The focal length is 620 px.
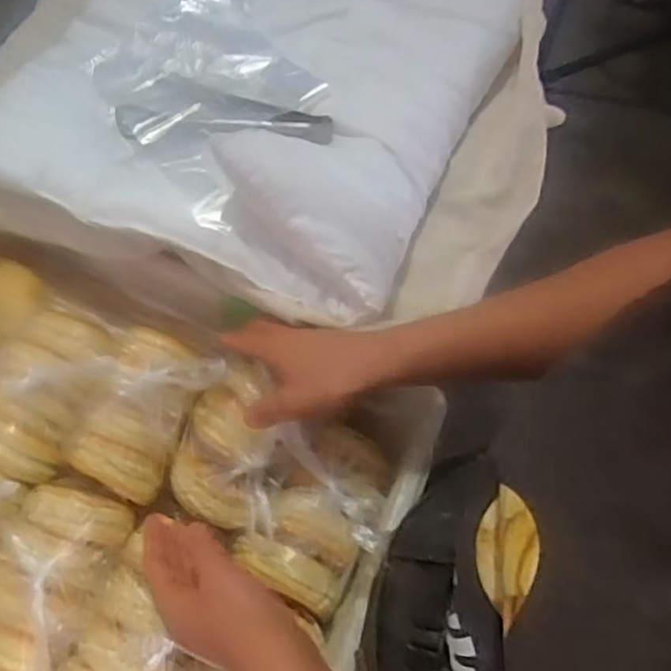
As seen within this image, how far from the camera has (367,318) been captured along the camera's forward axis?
0.560m

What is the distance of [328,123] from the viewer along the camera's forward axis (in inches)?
24.46

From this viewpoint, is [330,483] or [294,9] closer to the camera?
[330,483]

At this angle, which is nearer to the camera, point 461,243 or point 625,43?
point 461,243

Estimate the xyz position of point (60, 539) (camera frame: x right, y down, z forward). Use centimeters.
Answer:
(-24.8, 17.7, 54.3)

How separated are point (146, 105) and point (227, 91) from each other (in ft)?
0.298

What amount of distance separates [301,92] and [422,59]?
13.3cm

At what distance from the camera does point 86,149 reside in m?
0.606

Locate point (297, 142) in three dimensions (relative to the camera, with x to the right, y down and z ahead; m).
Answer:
(-0.042, -0.197, 0.604)

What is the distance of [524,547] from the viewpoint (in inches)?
12.94

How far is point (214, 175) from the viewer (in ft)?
1.895

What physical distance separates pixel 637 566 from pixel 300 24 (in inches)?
25.10

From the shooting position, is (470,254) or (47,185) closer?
(47,185)

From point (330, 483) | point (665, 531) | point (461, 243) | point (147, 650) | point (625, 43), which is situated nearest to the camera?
point (665, 531)

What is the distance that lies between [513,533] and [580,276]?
227mm

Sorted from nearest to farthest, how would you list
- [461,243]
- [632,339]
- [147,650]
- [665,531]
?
[665,531], [632,339], [147,650], [461,243]

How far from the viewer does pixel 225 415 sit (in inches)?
23.82

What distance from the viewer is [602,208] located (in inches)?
72.26

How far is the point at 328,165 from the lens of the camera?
57.4 centimetres

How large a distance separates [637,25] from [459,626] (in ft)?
6.157

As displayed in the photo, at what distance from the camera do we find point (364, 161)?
0.599m

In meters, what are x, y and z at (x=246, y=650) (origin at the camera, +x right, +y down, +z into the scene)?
(-0.064, 0.199, 0.429)

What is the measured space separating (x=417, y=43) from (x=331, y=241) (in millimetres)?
270
